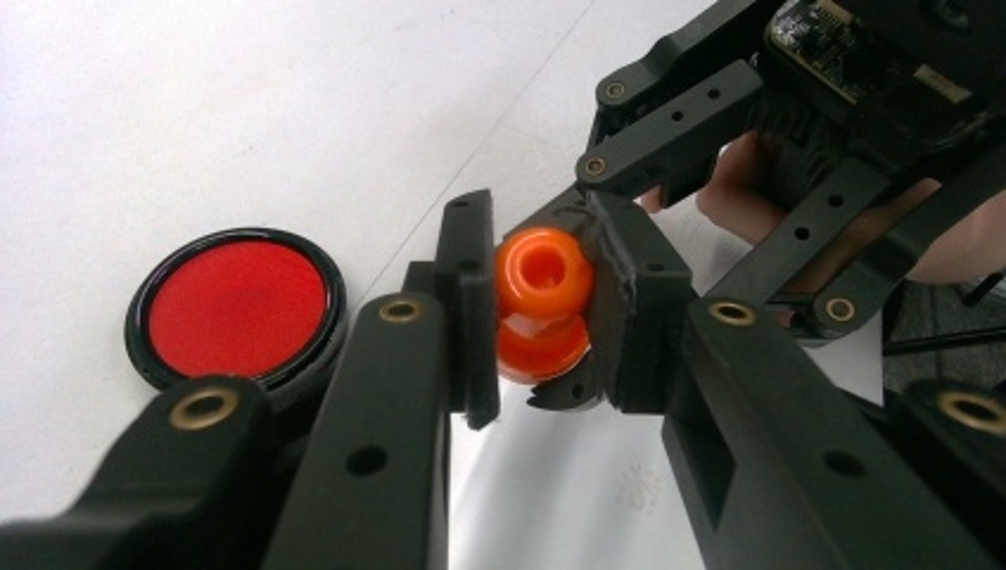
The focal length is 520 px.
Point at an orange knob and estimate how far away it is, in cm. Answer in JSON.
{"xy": [542, 267], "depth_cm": 10.2}
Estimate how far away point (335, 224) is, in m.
0.213
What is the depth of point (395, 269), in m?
0.205
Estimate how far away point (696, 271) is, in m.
0.228
